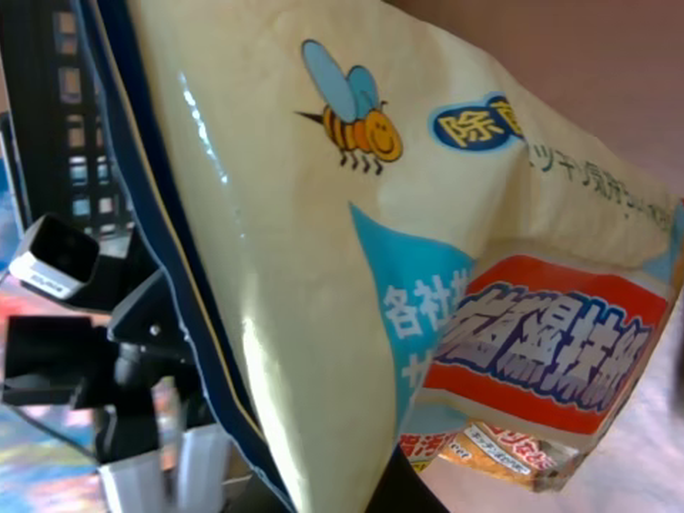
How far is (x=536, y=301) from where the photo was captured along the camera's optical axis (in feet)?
0.418

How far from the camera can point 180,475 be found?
470 millimetres

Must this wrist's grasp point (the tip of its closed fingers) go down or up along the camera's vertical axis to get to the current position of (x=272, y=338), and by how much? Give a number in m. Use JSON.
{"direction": "up", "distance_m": 0.021}

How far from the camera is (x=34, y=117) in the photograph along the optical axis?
312 millimetres

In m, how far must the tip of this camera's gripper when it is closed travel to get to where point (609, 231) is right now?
0.097

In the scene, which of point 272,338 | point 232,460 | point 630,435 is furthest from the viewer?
point 232,460

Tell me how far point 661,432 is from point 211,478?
0.417 m

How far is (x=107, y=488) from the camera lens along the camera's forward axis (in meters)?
0.428

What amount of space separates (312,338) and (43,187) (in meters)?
0.355

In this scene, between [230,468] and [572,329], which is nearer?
[572,329]

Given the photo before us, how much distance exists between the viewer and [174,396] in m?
0.406

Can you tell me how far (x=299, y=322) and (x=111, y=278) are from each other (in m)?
0.278

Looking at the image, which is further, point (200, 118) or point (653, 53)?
point (653, 53)

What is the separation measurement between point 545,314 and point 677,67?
14.5 centimetres

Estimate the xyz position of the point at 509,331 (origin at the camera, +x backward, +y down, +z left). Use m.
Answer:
(-0.128, 0.020, -0.046)

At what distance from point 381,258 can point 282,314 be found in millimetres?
21

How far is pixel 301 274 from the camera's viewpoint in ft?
0.254

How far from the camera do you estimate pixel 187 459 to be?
456 millimetres

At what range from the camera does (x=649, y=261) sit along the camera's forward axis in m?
0.147

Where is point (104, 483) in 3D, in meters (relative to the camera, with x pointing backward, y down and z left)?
(-0.424, 0.215, 0.224)

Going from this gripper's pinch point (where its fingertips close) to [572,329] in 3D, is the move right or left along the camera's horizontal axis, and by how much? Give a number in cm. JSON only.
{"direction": "right", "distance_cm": 7.2}

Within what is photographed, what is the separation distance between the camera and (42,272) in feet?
0.921

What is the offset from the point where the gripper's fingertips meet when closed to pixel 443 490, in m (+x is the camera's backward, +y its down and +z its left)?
(-0.263, 0.146, -0.083)

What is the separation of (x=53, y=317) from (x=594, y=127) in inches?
14.95

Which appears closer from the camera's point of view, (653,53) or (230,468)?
(653,53)

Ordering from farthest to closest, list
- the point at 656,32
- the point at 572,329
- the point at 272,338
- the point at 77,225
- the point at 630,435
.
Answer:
the point at 77,225, the point at 630,435, the point at 656,32, the point at 572,329, the point at 272,338

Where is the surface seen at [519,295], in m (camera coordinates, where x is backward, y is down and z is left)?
(-0.123, 0.010, -0.046)
